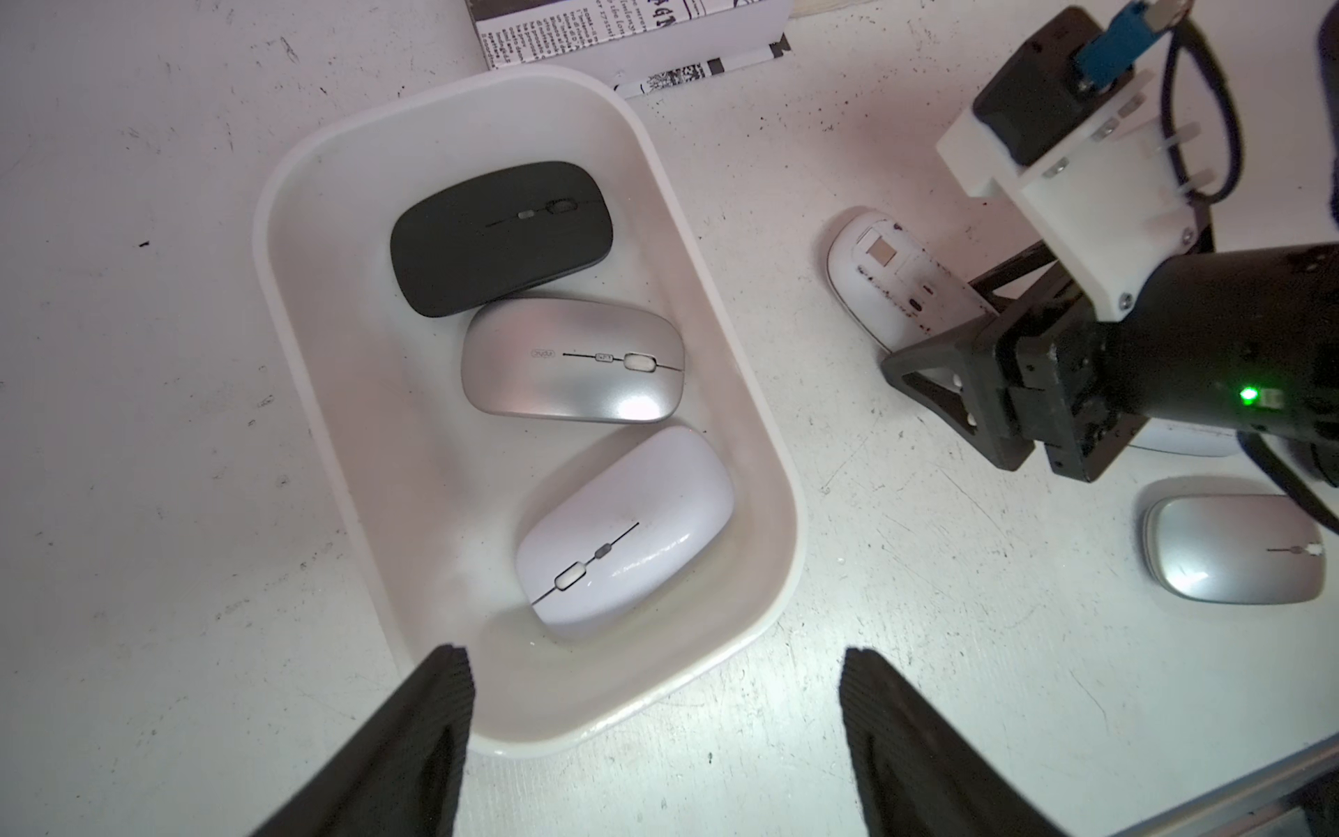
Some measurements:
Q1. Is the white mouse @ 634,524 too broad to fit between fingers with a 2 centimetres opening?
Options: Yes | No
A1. Yes

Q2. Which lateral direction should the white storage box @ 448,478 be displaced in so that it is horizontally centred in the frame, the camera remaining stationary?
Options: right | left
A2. right

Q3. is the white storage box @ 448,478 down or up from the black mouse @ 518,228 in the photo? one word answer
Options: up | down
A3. down

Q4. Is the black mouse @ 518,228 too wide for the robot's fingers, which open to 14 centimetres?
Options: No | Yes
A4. No

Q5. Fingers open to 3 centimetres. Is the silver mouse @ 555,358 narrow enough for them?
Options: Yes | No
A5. No

